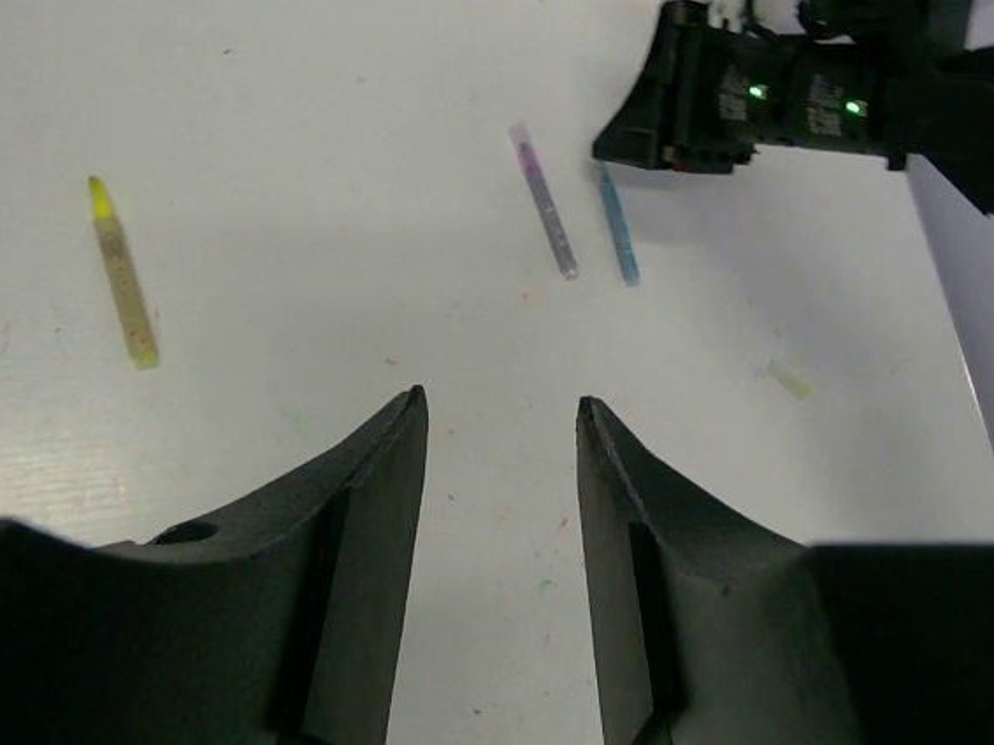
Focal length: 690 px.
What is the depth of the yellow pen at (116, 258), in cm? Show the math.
Real size ~ 10.8 cm
Endpoints: (93, 175), (148, 368)
Size in the image = sqrt((148 - 93)**2 + (368 - 175)**2) = 201 px
Depth = focal length * real size / size in the image = 690 * 10.8 / 201 = 37.1 cm
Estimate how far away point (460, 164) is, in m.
0.477
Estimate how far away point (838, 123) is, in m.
0.351
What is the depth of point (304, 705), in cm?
7.4
